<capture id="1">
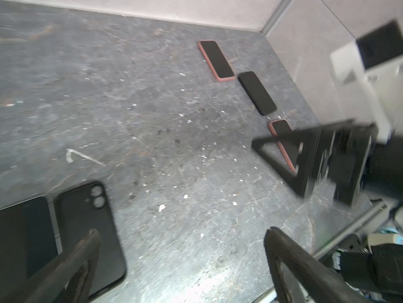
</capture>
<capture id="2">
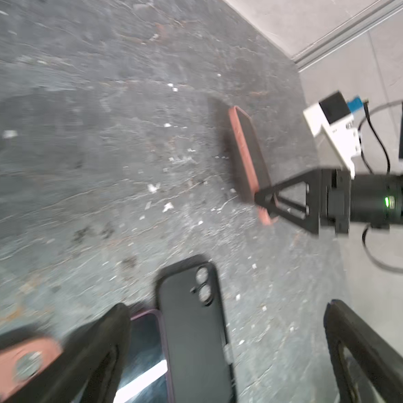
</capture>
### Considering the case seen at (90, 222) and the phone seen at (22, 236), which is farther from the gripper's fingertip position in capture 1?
The phone

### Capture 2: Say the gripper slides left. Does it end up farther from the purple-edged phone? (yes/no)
No

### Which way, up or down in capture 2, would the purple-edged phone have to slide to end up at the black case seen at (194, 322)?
Up

